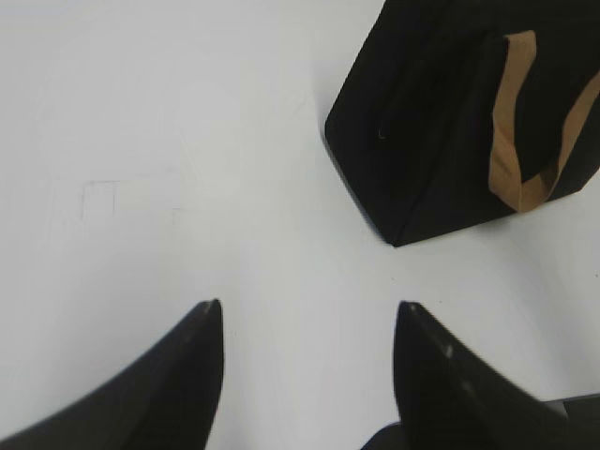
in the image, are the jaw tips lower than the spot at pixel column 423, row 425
No.
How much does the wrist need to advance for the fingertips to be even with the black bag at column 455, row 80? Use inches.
Along the gripper's pointing direction, the black bag at column 455, row 80 lies ahead of the fingertips by 8.8 inches.
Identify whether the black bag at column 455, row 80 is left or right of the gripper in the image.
From the hand's current position, the black bag at column 455, row 80 is to the right.
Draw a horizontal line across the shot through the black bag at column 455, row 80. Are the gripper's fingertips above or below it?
The gripper's fingertips appear below the black bag at column 455, row 80 in the shot.
